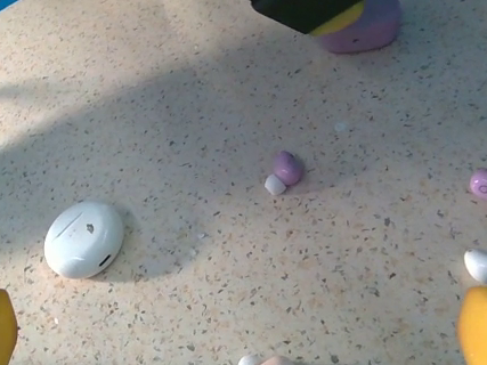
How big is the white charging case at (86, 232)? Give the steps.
True span: about 4.7 cm
Opposite edges: (71, 277), (97, 201)
Span in pixels = sqrt((97 - 71)^2 + (277 - 201)^2) = 80 px
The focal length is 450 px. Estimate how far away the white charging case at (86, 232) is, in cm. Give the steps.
Distance = focal length * true span / span in pixels = 450 * 4.7 / 80 = 26.4 cm
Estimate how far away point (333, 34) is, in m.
0.312
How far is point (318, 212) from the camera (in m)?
0.249
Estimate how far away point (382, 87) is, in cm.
29.3
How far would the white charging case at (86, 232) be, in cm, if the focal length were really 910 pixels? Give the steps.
Distance = focal length * true span / span in pixels = 910 * 4.7 / 80 = 53.5 cm
